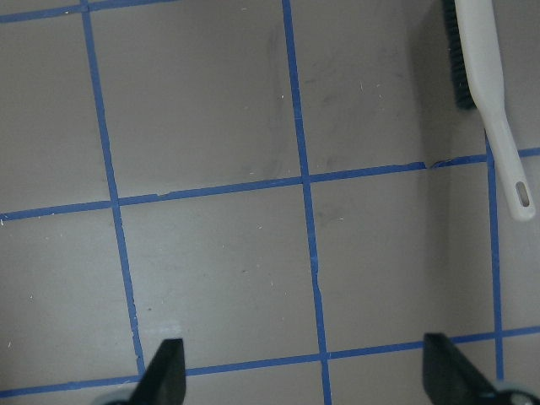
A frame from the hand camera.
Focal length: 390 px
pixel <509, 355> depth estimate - 53.0 cm
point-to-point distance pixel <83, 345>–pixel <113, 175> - 22.9 cm
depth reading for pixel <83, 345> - 51.7 cm
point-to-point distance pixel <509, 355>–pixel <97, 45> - 66.9 cm
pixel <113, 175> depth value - 49.3 cm
